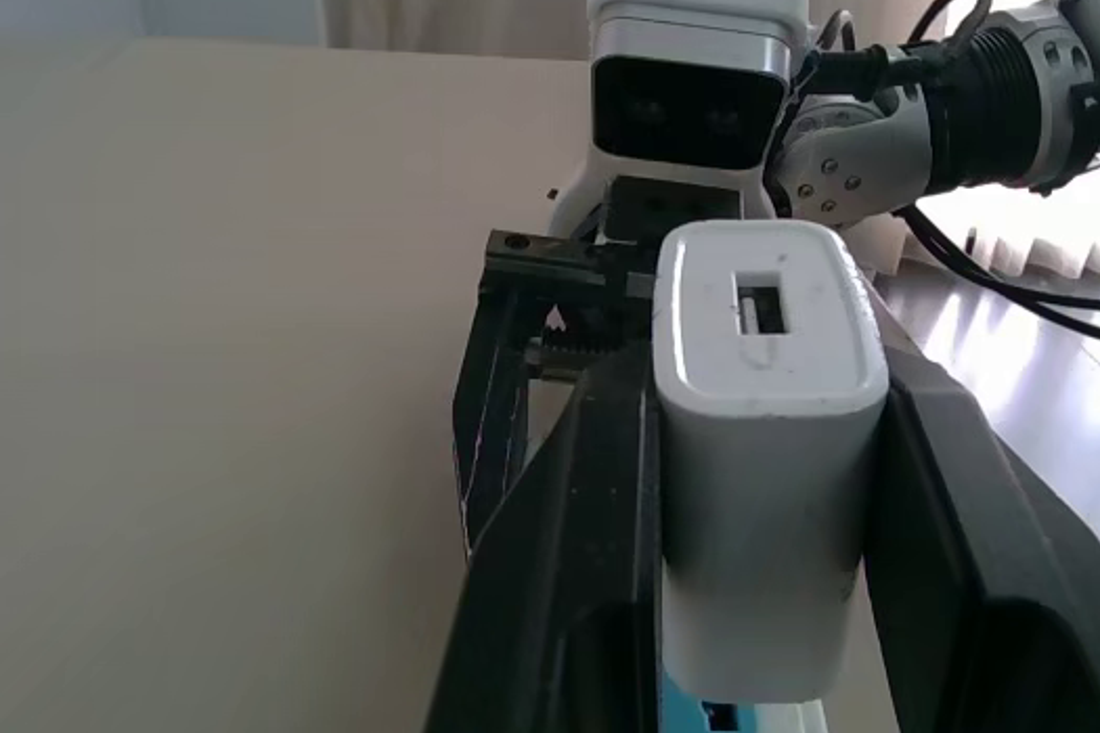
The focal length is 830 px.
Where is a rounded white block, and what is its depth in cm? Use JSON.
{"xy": [759, 430], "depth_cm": 7.7}
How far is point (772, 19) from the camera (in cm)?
17.1
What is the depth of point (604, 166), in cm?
22.1
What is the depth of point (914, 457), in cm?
7.2
